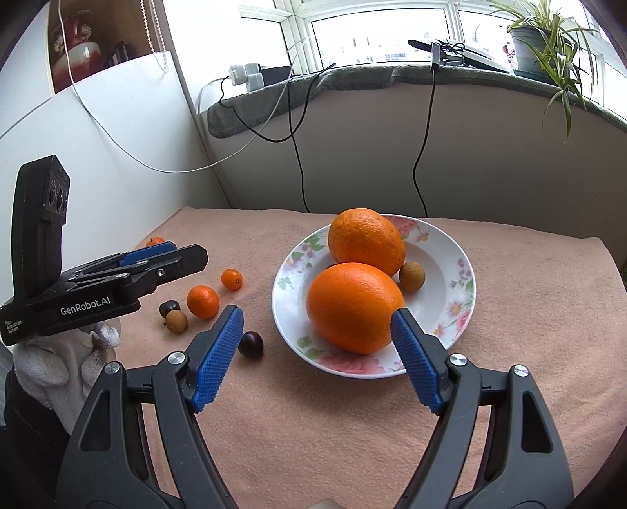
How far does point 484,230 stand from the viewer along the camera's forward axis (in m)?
0.246

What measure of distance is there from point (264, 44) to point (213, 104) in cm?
56.8

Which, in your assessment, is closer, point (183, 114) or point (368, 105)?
point (368, 105)

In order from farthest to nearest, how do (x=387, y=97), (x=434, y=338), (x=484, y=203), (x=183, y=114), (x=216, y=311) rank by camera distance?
(x=183, y=114), (x=484, y=203), (x=387, y=97), (x=216, y=311), (x=434, y=338)

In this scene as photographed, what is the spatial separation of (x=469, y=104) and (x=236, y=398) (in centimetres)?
47.4

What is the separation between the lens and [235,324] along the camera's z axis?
101 millimetres

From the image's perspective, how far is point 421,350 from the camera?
0.260ft

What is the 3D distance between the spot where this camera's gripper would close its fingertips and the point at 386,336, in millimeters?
53

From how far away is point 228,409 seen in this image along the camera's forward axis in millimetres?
158

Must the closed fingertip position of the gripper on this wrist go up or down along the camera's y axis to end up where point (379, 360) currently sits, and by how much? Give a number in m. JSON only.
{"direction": "down", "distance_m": 0.043}

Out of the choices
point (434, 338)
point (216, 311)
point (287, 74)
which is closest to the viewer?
point (434, 338)

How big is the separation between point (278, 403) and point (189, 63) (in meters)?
0.691

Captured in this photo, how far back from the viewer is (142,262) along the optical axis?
0.116m

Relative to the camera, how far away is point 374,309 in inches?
5.66

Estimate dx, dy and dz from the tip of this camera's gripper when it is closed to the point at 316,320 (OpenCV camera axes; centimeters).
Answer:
(0.0, 1.6, 3.8)

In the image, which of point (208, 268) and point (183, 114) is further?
point (183, 114)

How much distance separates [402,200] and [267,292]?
308 mm

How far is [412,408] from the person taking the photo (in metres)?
0.135

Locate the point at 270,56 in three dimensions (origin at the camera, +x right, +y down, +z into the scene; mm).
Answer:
(-185, -801, 771)

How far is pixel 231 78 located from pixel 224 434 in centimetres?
60.8

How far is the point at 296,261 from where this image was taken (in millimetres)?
243

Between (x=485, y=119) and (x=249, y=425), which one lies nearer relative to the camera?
(x=249, y=425)

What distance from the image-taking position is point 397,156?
377 mm

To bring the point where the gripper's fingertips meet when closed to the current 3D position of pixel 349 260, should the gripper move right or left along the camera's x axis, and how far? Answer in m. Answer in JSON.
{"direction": "right", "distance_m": 0.027}

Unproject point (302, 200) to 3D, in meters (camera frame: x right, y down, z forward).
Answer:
(-0.027, -0.102, 0.521)

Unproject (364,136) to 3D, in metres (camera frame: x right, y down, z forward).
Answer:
(0.084, -0.191, 0.377)

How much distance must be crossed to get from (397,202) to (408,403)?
367 millimetres
